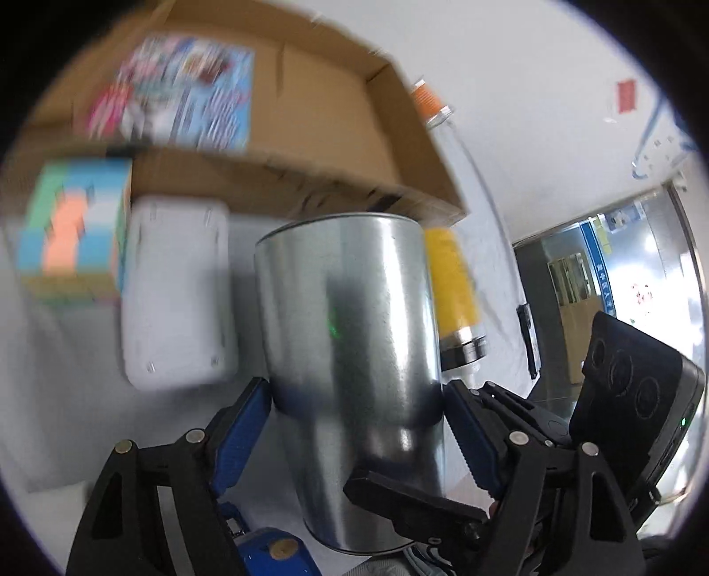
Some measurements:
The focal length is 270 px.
- What's the distance to the open cardboard box at (x=309, y=146) from the camera position, in centimeters? Number only.
= 22.9
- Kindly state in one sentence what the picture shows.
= The picture shows a robotic gripper closing around a silver metal cylinder on a cluttered pale surface.
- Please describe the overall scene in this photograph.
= A black gripper with blue pads is positioned around a shiny metal cylinder above a pale surface. Nearby are an open cardboard box, a block with pastel-coloured patches, a white rounded object and a yellow item. A pale wall and a doorway or glazed opening are visible on the right.
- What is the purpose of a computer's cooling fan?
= A cooling fan moves air through the computer in order to carry heat away from its components.
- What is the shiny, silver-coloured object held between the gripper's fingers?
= A metal cylinder
- what's the real distance the open cardboard box at (x=309, y=146) to the shiny metal tin at (x=354, y=354)
In centimeters, please. Number only.
= 22.1
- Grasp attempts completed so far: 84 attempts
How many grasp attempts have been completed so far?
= A total of 84 grasp attempts have been completed so far.
